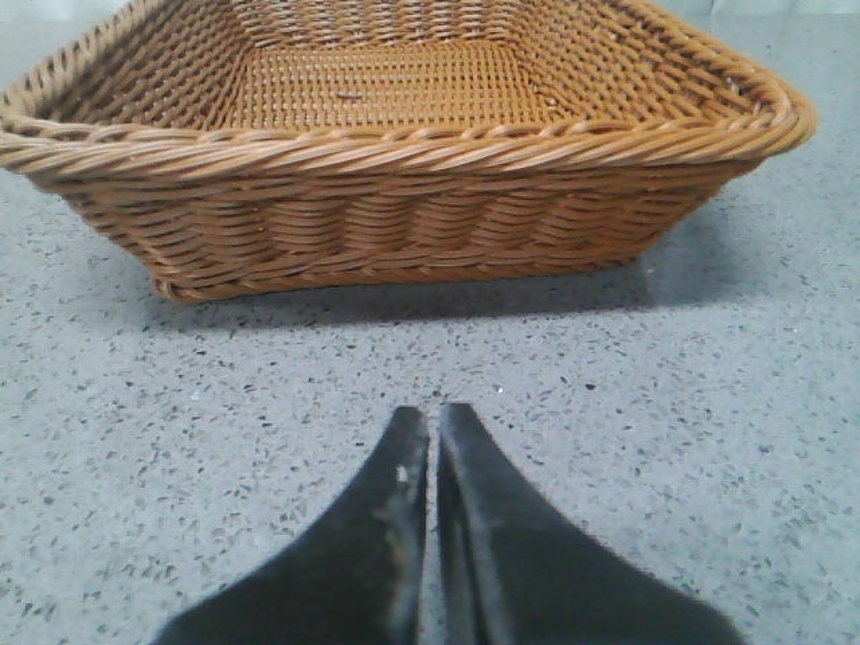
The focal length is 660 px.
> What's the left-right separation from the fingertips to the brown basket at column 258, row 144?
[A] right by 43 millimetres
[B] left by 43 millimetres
B
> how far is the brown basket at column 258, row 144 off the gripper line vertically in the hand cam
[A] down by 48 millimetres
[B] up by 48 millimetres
B
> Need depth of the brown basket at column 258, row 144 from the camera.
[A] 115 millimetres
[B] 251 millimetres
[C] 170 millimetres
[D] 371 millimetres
C
